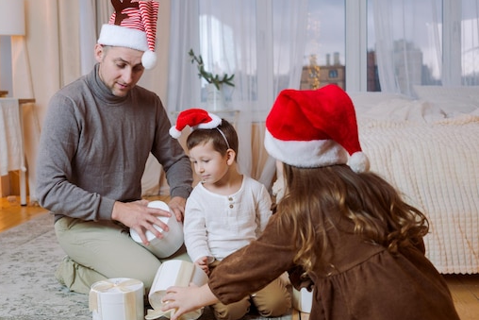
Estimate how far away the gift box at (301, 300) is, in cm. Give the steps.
Opposite edges: (303, 287), (303, 313)
True span ~ 7.8 cm
Span in the image = 313 - 287 = 26 px
Focal length ~ 610 px
Distance from the camera = focal length * true span / span in the image = 610 * 7.8 / 26 = 183.0 cm
